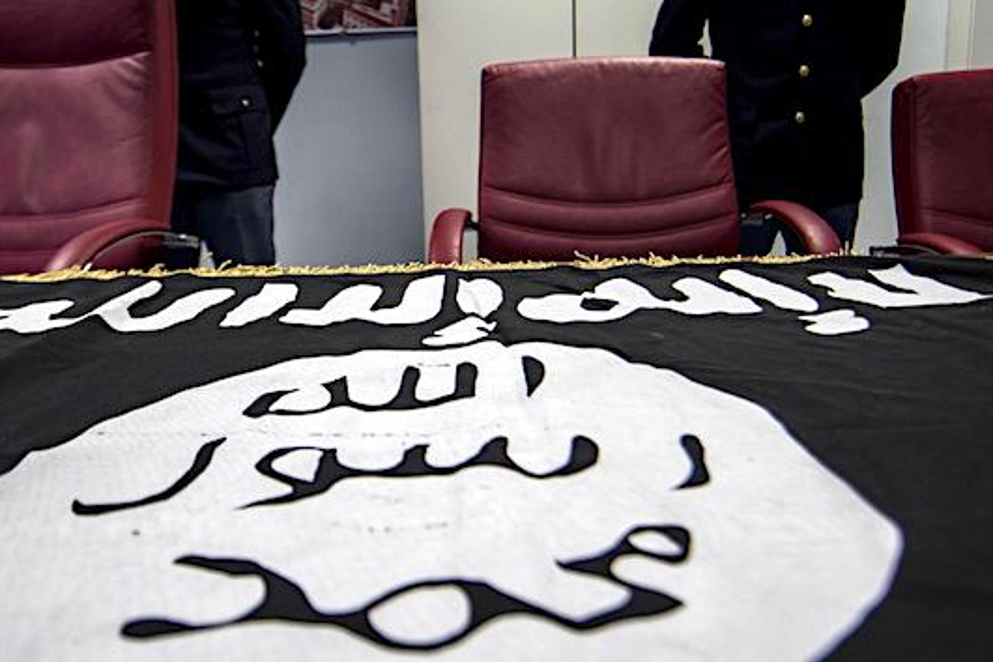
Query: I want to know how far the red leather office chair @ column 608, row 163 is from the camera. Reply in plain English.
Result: The red leather office chair @ column 608, row 163 appears at a camera distance of 2566 millimeters.
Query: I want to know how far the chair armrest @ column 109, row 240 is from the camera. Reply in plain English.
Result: The chair armrest @ column 109, row 240 appears at a camera distance of 2214 millimeters.
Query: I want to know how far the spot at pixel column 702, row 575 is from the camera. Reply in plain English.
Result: The spot at pixel column 702, row 575 appears at a camera distance of 1317 millimeters.
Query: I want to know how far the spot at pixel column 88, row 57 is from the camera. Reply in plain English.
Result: The spot at pixel column 88, row 57 appears at a camera distance of 2418 millimeters.
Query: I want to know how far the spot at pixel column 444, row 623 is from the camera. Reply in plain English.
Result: The spot at pixel column 444, row 623 appears at a camera distance of 1281 millimeters.
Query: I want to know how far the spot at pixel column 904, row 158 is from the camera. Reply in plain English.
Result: The spot at pixel column 904, row 158 appears at a camera distance of 2560 millimeters.
